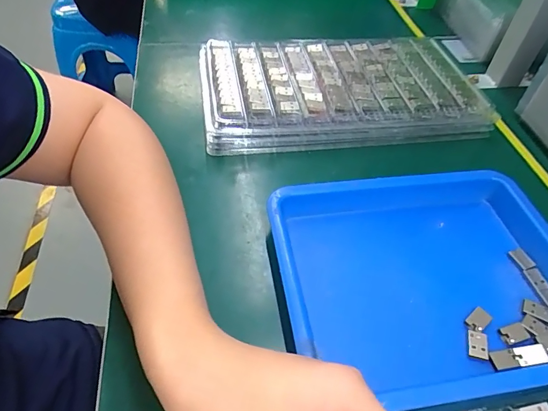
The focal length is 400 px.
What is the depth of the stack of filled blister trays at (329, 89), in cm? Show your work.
Edges: (202, 107), (494, 107)
Real size ≈ 32.0 cm
Size in pixels = 494 − 202 = 292 px
Depth = focal length × real size / size in pixels = 400 × 32.0 / 292 = 43.8 cm
